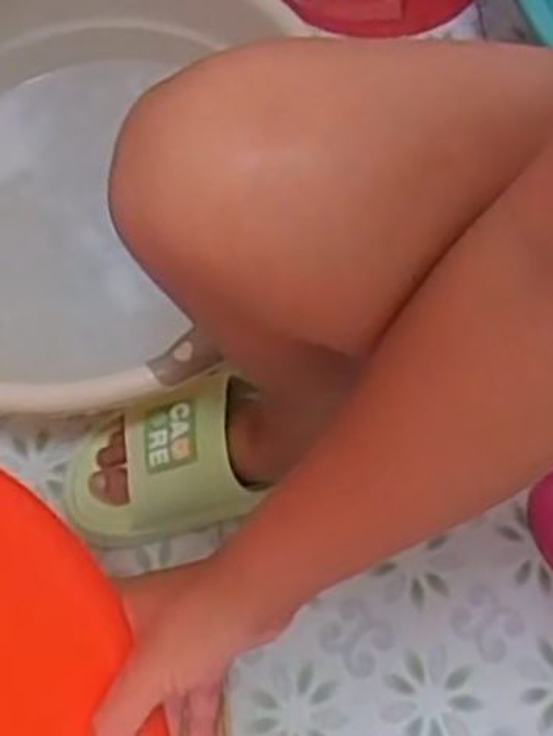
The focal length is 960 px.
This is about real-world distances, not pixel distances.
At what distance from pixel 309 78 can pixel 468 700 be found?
54.5 cm

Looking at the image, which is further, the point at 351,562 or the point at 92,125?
the point at 92,125

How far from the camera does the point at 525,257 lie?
1.082ft

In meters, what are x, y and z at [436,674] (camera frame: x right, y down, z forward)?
(0.122, 0.227, 0.755)

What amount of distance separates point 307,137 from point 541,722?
1.809ft

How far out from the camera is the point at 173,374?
664 millimetres

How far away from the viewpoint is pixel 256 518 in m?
0.446

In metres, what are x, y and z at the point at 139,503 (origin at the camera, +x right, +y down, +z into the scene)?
(-0.104, 0.100, 0.766)

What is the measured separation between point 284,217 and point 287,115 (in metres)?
0.039

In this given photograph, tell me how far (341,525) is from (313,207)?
0.445 feet

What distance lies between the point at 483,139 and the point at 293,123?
74mm

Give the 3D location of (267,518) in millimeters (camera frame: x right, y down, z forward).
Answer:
(-3, 64, 435)

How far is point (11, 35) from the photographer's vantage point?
0.860m

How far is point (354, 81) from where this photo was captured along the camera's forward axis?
359mm

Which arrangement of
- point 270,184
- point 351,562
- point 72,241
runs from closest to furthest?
point 270,184 < point 351,562 < point 72,241

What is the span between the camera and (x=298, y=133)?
35.6 centimetres

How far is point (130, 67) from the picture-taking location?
3.005ft

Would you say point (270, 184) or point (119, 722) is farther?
point (119, 722)

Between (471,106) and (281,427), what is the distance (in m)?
0.409

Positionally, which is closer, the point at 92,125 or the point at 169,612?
the point at 169,612

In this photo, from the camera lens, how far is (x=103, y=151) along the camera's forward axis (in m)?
0.886

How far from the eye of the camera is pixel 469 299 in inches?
13.61

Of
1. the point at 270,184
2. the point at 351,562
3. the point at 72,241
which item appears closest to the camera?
the point at 270,184
